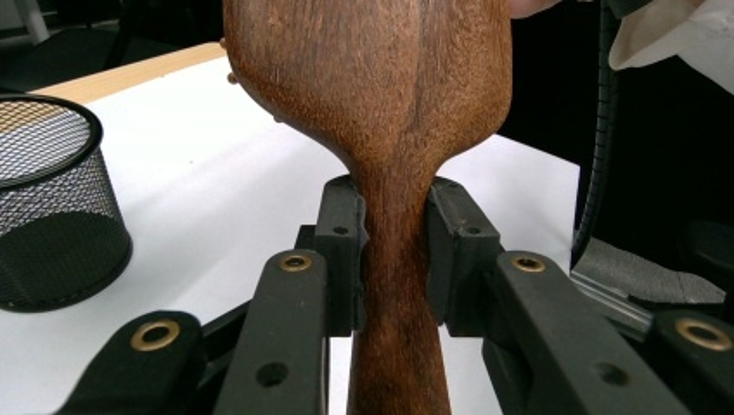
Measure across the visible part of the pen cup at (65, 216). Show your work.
Physical size ≈ 12.3 cm
Opposite edges: (65, 101), (65, 305)
Size in pixels = 305 − 101 = 204 px
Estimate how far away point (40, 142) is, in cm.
22.5
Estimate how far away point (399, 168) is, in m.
0.09
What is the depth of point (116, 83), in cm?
47.0
